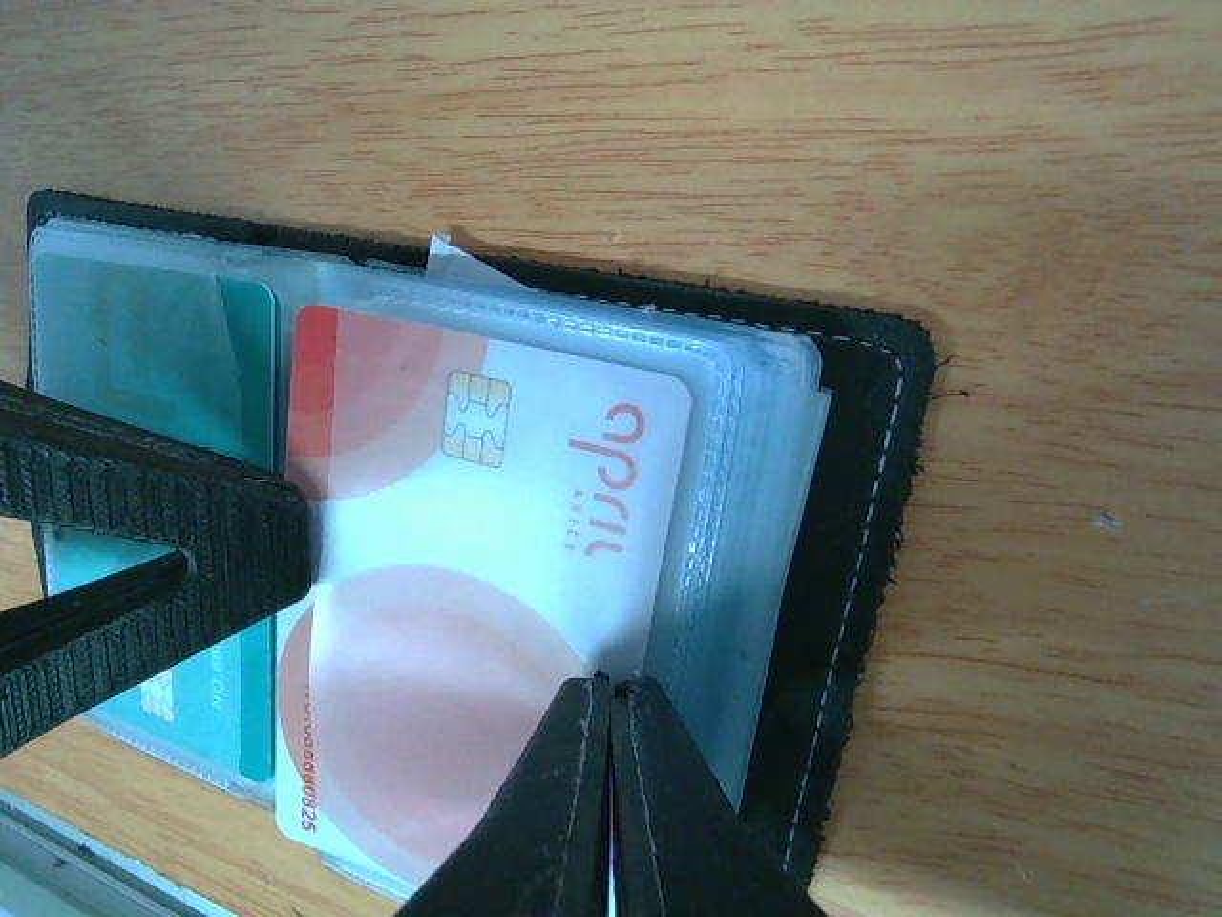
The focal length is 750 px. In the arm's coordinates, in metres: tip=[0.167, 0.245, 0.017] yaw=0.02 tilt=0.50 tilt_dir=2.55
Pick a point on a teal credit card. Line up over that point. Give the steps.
Teal credit card: at (144, 365)
Where the gripper would land: (642, 682)
Gap right in the image ≈ -0.083 m
Gap up in the image ≈ 0.043 m
Image right, in the arm's axes = (cos(yaw), sin(yaw)) = (cos(0.02), sin(0.02)) = (1.000, 0.020)
Image up, in the arm's axes = (-sin(yaw), cos(yaw)) = (-0.020, 1.000)
Move = gap right × image right + gap up × image up = -0.083 × (1.000, 0.020) + 0.043 × (-0.020, 1.000) = (-0.084, 0.041) m
Goal = tip + move = (0.167, 0.245) + (-0.084, 0.041) = (0.083, 0.286) m
Length of the move = √((-0.084)² + 0.041²) = 0.093 m
Lined up already (within 0.02 m)? 0.093 ≥ 0.02, so no
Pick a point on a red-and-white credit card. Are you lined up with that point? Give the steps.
Red-and-white credit card: at (499, 554)
Where the gripper would land: (642, 682)
Gap right in the image ≈ -0.015 m
Gap up in the image ≈ 0.020 m
Image right, in the arm's axes = (cos(yaw), sin(yaw)) = (cos(0.02), sin(0.02)) = (1.000, 0.020)
Image up, in the arm's axes = (-sin(yaw), cos(yaw)) = (-0.020, 1.000)
Move = gap right × image right + gap up × image up = -0.015 × (1.000, 0.020) + 0.020 × (-0.020, 1.000) = (-0.015, 0.020) m
Goal = tip + move = (0.167, 0.245) + (-0.015, 0.020) = (0.152, 0.265) m
Length of the move = √((-0.015)² + 0.020²) = 0.025 m
Lined up (within 0.02 m)? 0.025 ≥ 0.02, so no
